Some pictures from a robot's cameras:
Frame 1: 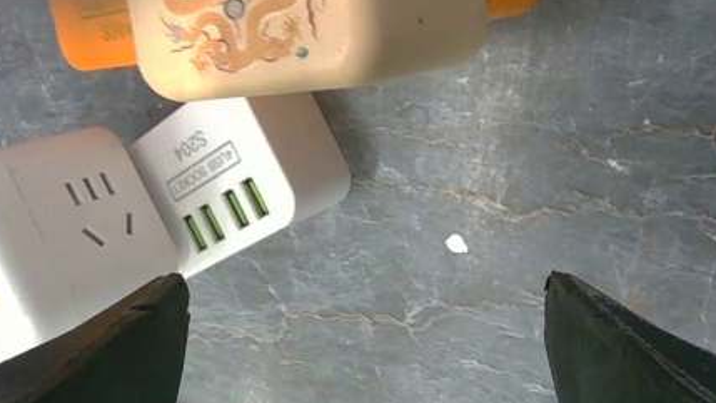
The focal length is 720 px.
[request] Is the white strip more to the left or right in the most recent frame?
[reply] left
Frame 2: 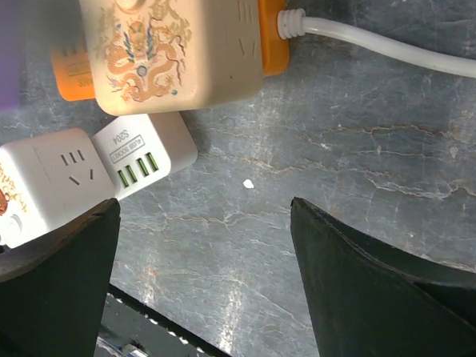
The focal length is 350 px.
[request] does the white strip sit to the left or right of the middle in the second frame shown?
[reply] left
